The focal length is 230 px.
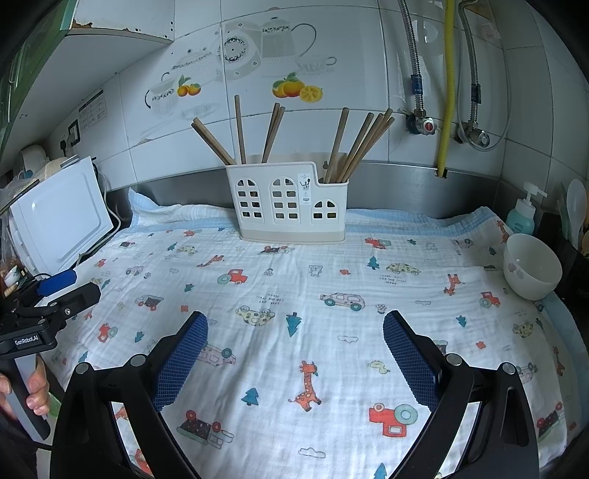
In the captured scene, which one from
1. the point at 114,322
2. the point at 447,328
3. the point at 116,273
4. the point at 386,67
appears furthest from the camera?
the point at 116,273

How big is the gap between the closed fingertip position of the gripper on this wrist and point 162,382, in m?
0.085

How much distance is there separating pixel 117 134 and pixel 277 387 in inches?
28.54

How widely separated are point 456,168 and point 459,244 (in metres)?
0.187

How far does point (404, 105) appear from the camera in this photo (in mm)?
349

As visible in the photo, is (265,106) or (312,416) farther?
(265,106)

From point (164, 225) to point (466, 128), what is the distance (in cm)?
73.8

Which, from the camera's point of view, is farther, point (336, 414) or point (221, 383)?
point (221, 383)

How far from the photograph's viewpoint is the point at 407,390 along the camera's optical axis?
0.167 meters

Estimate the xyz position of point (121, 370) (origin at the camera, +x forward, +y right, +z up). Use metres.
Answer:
(0.053, -0.060, -0.042)

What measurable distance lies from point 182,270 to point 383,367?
0.332m

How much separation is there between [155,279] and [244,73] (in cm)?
43.7

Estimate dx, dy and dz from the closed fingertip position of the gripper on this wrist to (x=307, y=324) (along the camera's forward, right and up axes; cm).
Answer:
(12.1, 1.5, -4.7)

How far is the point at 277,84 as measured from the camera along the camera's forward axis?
36.5 cm

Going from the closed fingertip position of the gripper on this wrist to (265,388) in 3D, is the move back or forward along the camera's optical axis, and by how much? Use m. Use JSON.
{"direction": "forward", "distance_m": 0.058}

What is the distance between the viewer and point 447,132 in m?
0.341

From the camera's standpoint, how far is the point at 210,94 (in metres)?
0.385

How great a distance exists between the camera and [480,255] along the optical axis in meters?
0.311

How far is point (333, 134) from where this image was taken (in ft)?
1.357

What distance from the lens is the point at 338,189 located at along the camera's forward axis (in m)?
0.331

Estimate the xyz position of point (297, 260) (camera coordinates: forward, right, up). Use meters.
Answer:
(0.350, 0.006, -0.015)

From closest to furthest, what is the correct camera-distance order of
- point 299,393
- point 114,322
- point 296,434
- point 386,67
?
point 296,434
point 299,393
point 114,322
point 386,67

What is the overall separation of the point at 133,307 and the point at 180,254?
0.468 ft

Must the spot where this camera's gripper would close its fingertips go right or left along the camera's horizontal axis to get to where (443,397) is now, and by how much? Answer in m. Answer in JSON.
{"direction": "right", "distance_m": 0.043}

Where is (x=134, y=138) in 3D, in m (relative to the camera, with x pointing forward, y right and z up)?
(0.450, -0.434, 0.307)

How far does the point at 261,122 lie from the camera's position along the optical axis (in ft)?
1.366

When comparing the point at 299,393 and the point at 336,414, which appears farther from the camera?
the point at 299,393
